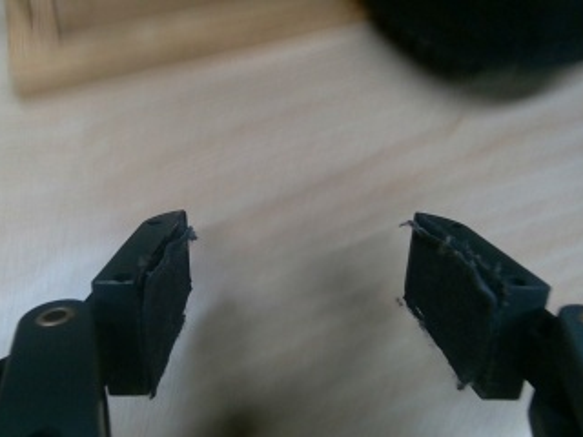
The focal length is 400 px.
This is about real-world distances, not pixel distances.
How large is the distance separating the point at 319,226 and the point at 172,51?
0.323 ft

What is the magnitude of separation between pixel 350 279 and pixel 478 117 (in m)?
0.09

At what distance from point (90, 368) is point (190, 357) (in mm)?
58

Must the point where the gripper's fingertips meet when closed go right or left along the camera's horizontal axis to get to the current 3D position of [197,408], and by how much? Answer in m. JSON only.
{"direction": "left", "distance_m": 0.025}

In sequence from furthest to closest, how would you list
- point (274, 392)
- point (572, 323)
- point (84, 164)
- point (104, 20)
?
point (104, 20) → point (84, 164) → point (274, 392) → point (572, 323)

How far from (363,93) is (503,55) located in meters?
0.05

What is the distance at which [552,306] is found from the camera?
125 mm

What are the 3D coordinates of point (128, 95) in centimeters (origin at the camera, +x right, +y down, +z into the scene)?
(-6.7, -5.1, 15.7)

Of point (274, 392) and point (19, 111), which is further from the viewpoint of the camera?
point (19, 111)

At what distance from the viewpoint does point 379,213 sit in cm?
13.8

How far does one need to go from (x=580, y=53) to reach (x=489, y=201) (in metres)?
0.06

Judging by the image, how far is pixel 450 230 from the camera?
89 millimetres

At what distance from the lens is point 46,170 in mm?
136

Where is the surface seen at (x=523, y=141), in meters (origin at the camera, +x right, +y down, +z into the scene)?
(0.090, -0.030, 0.160)

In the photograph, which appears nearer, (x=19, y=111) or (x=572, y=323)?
(x=572, y=323)

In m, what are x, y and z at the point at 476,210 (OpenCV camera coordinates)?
(0.064, -0.003, 0.142)

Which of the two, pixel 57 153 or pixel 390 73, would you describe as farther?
pixel 390 73

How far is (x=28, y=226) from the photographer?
124 mm

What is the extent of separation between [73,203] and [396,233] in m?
0.11

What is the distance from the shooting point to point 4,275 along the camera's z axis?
115mm

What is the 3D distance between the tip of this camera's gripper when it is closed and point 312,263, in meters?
0.01

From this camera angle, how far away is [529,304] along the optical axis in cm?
7.0

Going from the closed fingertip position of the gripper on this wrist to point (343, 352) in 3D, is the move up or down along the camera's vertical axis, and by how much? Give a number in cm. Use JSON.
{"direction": "down", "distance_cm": 3.0}

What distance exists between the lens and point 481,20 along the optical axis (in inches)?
5.67

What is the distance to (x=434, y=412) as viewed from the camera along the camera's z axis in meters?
0.11

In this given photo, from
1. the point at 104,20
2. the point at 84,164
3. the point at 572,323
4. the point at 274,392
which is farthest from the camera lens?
the point at 104,20

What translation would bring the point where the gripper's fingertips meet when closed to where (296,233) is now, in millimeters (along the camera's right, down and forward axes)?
(1, -2, 17)
